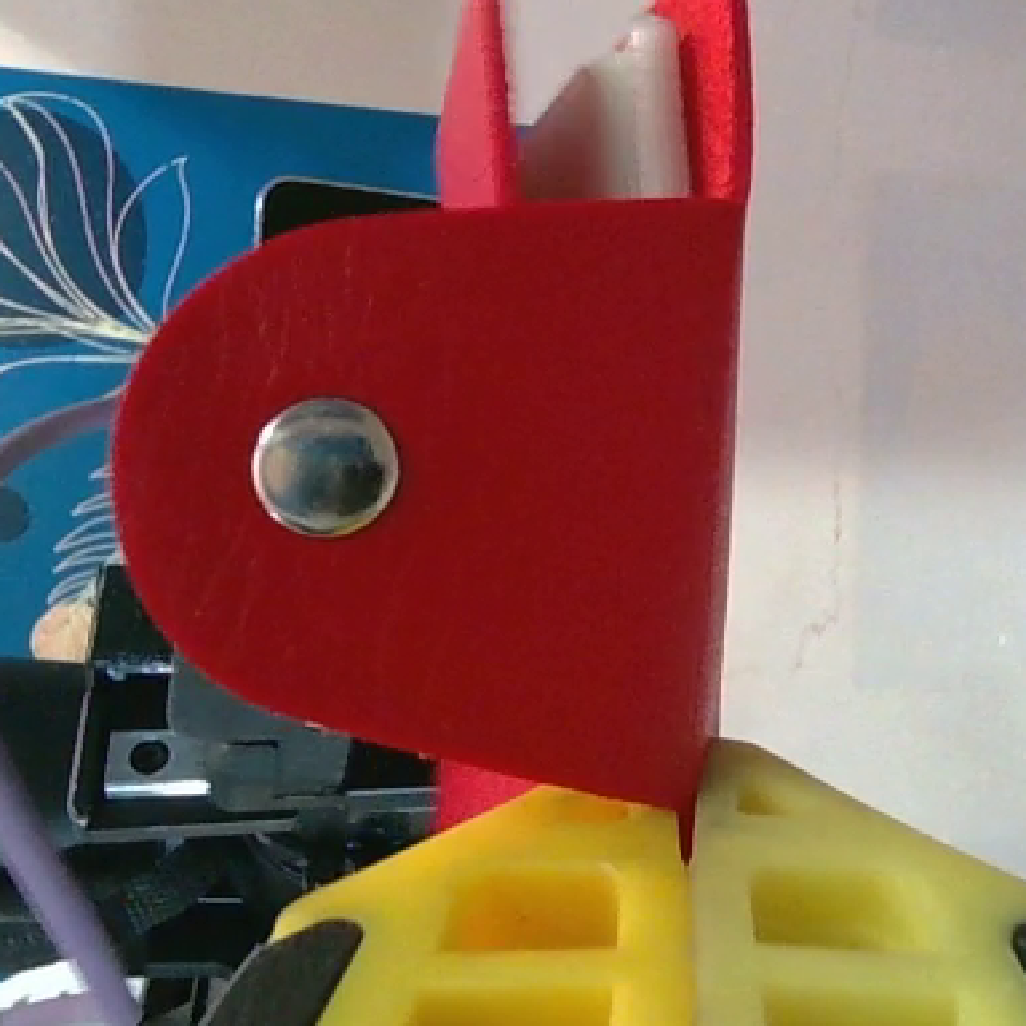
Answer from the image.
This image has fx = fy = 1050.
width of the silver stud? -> 1.1 centimetres
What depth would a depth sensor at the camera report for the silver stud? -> 7.6 centimetres
